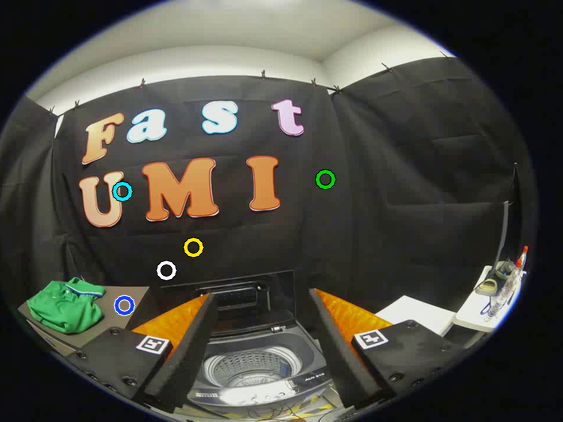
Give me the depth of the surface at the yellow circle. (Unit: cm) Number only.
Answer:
89.2
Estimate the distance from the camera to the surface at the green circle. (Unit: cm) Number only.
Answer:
113.4
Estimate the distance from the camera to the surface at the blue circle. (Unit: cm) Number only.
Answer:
26.4
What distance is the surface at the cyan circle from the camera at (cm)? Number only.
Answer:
75.0
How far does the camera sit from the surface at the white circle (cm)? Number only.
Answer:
85.4
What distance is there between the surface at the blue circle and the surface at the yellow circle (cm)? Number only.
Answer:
63.8
